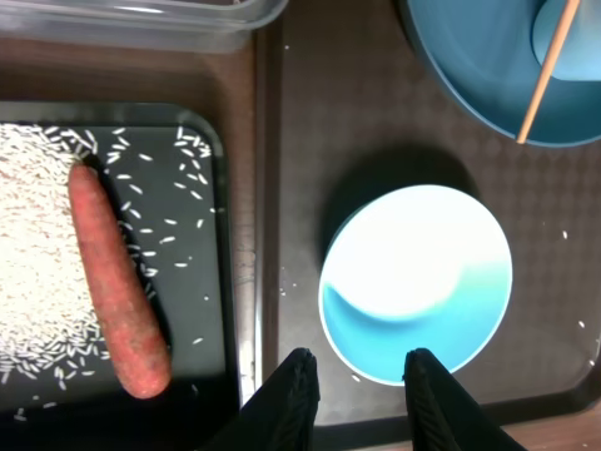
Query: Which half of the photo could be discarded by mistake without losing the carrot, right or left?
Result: right
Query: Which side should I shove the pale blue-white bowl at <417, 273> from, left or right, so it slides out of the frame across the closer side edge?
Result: left
